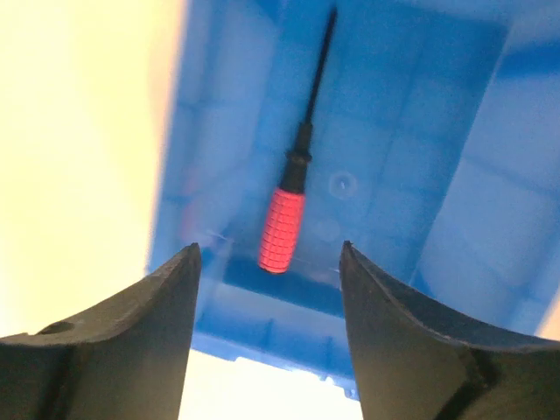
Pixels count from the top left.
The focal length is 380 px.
- Calculate the distance from the surface at (85, 200) to the surface at (458, 59). (Unit: centimeters) Round it. Just the number.
= 26
- Work out how far the surface at (251, 90) is from the camera's viewpoint. (Unit: centimeters) Round it. Just the number.
= 21
- In this picture, how far from the camera is the surface at (164, 280)? (Unit: centimeters) Round it. Just the number.
= 10
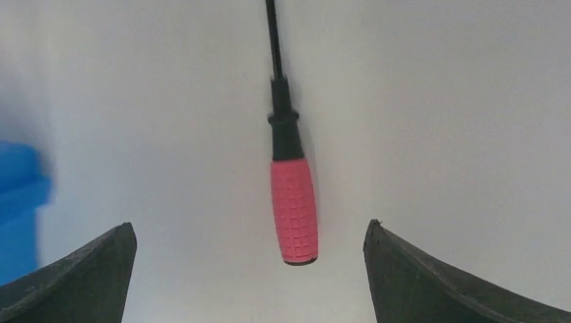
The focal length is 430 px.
- Calculate the distance from the surface at (96, 31) to the surface at (479, 306). (Unit: centimeters) Round it. Just the number.
= 21
- Work out how far the surface at (96, 31) is from the camera's viewpoint. (Unit: centimeters) Round it. Just the number.
= 21
- In this picture, how far from the camera is the surface at (360, 107)? (Unit: centimeters) Round it. Just the number.
= 22
